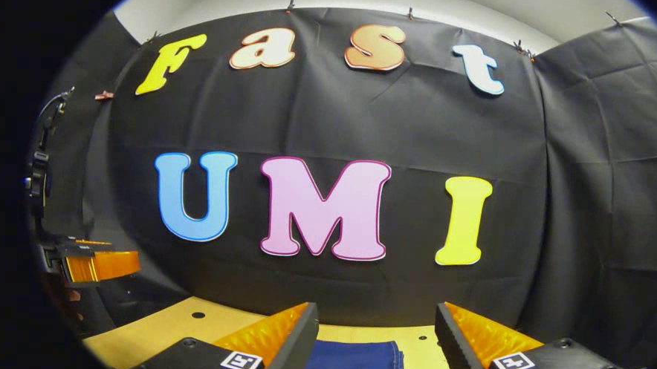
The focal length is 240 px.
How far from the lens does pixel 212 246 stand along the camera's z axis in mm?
643

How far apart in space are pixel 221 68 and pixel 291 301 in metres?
0.875

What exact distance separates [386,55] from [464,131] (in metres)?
0.382

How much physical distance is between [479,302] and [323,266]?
539mm

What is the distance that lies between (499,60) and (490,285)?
0.958 metres

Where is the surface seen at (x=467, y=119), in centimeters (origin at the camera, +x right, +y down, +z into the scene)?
(41.9, -24.0, 62.5)

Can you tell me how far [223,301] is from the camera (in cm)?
67.4

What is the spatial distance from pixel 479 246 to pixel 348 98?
64.4cm

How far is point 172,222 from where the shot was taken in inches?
24.84

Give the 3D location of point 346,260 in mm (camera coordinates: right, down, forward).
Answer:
(45, 239, 625)

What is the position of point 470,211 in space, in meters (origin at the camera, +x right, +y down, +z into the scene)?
(0.410, 0.088, 0.595)

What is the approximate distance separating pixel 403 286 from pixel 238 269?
50.1 centimetres

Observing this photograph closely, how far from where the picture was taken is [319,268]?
0.628m

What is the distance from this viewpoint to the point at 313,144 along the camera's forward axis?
2.155 ft

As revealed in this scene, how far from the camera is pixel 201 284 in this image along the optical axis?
675 millimetres

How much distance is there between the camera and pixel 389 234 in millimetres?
617

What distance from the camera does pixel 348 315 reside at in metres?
0.632

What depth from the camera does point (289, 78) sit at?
0.672m
